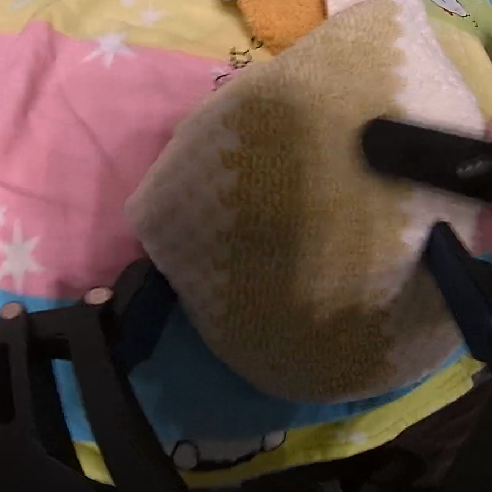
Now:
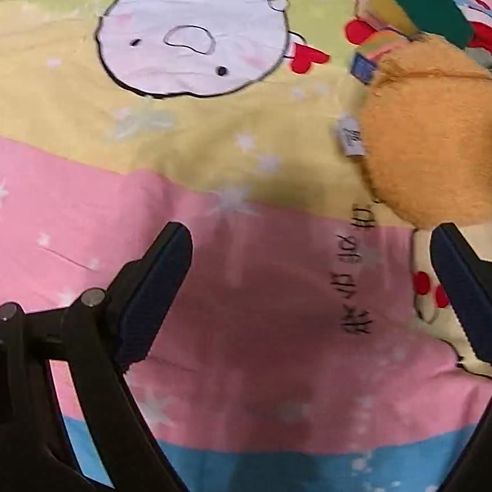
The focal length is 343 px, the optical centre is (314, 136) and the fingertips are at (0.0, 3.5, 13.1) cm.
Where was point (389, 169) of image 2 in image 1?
[263, 6]
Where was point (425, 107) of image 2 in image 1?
out of view
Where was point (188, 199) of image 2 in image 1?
[71, 47]
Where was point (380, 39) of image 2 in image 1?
out of view
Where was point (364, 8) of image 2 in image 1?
out of view
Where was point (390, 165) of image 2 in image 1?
[263, 2]
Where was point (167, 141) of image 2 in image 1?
out of view
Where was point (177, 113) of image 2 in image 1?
out of view
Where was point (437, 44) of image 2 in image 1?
out of view
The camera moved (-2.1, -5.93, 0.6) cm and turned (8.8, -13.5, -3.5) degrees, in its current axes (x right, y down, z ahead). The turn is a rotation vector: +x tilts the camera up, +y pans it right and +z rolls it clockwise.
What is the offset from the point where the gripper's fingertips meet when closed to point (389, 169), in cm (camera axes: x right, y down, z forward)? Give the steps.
Match in image 1: (263, 6)
Lens distortion: too large to triangulate
Depth by eye ≈ 17.8 cm
Right of the camera = (x - centre x) × depth / focal length = (389 - 314) × 17.8 / 343 = 3.9 cm
Down from the camera = (y - centre y) × depth / focal length = (169 - 136) × 17.8 / 343 = 1.7 cm
From the fingertips = (right, down, depth) - fingertips = (3.9, 1.7, 17.8) - (0.0, 3.5, 13.1) = (3.9, -1.8, 4.7) cm
If I closed now, would that point be between the fingertips? no
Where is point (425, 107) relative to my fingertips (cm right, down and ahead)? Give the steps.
Match in image 1: out of view, so can't triangulate
Depth by eye ≈ 18.5 cm
Right of the camera ≈ 6.2 cm
Down from the camera ≈ -1.6 cm
From the fingertips = (right, down, depth) - fingertips = (6.2, -1.6, 18.5) - (0.0, 3.5, 13.1) = (6.2, -5.1, 5.4) cm
If I closed now, would that point be between the fingertips? no
